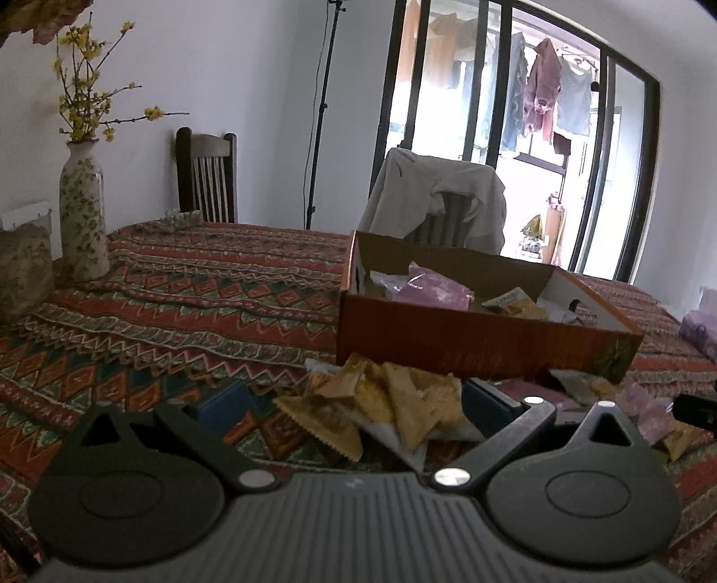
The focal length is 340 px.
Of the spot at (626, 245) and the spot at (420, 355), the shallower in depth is the spot at (420, 355).
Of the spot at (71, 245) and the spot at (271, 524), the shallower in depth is the spot at (271, 524).
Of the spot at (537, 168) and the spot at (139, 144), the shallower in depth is the spot at (139, 144).
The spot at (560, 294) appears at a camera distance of 44.3 centimetres.
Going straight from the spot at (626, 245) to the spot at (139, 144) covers 323.2 centimetres.
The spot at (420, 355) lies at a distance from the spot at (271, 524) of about 23.8 centimetres.
